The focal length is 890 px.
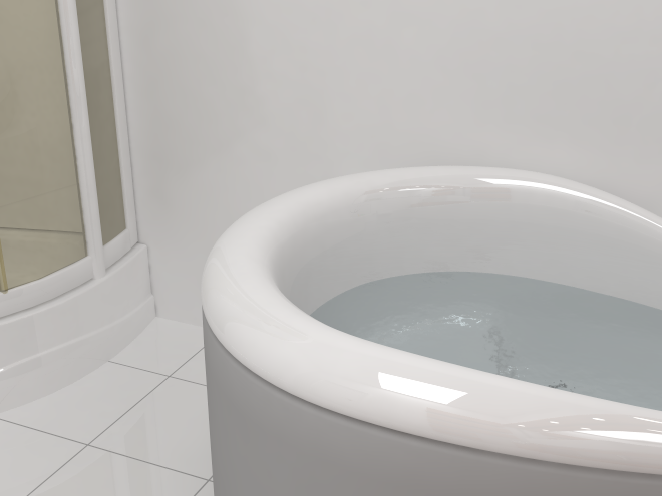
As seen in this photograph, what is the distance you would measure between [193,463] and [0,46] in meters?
1.04

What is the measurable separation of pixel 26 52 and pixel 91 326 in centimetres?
75

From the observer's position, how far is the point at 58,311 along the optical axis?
2.32 m

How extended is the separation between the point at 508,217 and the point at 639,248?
0.29m

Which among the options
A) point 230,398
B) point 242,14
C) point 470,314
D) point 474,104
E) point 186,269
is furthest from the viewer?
point 186,269

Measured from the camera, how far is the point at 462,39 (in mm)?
2022

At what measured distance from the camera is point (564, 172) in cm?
203

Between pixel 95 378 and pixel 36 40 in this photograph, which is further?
pixel 95 378

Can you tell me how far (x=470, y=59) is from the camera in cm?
203

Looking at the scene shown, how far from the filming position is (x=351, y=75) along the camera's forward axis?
217 cm

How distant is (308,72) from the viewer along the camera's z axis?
222cm

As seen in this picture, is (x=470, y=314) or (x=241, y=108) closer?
(x=470, y=314)

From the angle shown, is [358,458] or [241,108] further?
[241,108]

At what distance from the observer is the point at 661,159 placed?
193 centimetres

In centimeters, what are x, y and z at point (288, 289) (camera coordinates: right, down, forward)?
(-8, 8, 169)

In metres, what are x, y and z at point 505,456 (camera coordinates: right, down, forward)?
(0.23, 0.28, 1.18)

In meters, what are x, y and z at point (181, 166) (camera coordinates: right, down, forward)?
(-0.42, -0.23, 2.50)

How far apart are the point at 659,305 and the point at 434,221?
1.67 ft

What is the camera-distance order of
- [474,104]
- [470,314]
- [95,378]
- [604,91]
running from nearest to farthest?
1. [470,314]
2. [604,91]
3. [474,104]
4. [95,378]

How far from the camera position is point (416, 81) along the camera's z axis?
2.11 meters

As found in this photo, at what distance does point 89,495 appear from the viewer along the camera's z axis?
6.51ft

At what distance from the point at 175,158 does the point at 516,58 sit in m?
1.01

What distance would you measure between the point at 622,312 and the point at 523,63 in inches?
23.6
